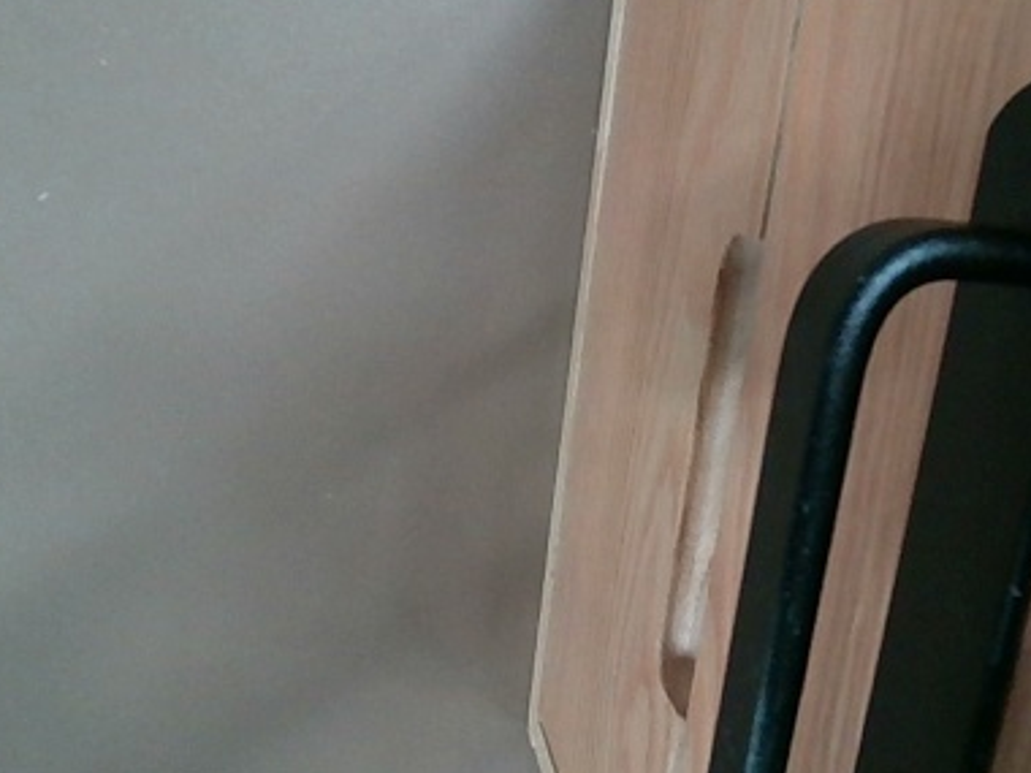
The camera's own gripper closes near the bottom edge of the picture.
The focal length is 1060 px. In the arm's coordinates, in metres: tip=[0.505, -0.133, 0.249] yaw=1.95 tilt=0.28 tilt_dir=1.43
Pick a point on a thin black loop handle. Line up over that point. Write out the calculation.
Thin black loop handle: pixel (790, 641)
Where the gripper would land: (420, 361)
Offset right in the image ≈ 0.030 m
Offset up in the image ≈ 0.027 m, after correcting for the viewing angle (in raw pixels, the point is below the landing spot)
Image right, in the arm's axes = (cos(yaw), sin(yaw)) = (cos(1.95), sin(1.95)) = (-0.370, 0.929)
Image up, in the arm's axes = (-sin(yaw), cos(yaw)) = (-0.929, -0.370)
Move = offset right × image right + offset up × image up = 0.030 × (-0.370, 0.929) + 0.027 × (-0.929, -0.370) = (-0.036, 0.018) m
Goal = tip + move = (0.505, -0.133) + (-0.036, 0.018) = (0.469, -0.115) m
Distance to move = √((-0.036)² + 0.018²) = 0.040 m
Lined up to begin with (within 0.02 m)? 0.040 ≥ 0.02, so no
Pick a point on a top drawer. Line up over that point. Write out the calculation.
Top drawer: pixel (940, 155)
Where the gripper would land: (420, 361)
Offset right in the image ≈ 0.072 m
Offset up in the image ≈ 0.086 m
Image right, in the arm's axes = (cos(yaw), sin(yaw)) = (cos(1.95), sin(1.95)) = (-0.370, 0.929)
Image up, in the arm's axes = (-sin(yaw), cos(yaw)) = (-0.929, -0.370)
Move = offset right × image right + offset up × image up = 0.072 × (-0.370, 0.929) + 0.086 × (-0.929, -0.370) = (-0.107, 0.035) m
Goal = tip + move = (0.505, -0.133) + (-0.107, 0.035) = (0.398, -0.098) m
Distance to move = √((-0.107)² + 0.035²) = 0.113 m
Lined up to begin with (within 0.02 m)? 0.113 ≥ 0.02, so no
